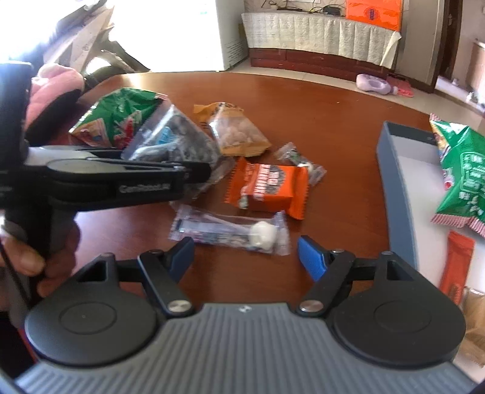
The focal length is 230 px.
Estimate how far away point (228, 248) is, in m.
0.17
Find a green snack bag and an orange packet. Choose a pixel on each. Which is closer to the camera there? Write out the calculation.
Green snack bag: at (112, 122), depth ≈ 21.8 cm
Orange packet: at (268, 188), depth ≈ 17.7 cm
Depths: 17.7 < 21.8
Answer: orange packet
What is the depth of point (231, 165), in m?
0.23
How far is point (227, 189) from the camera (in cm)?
21.2
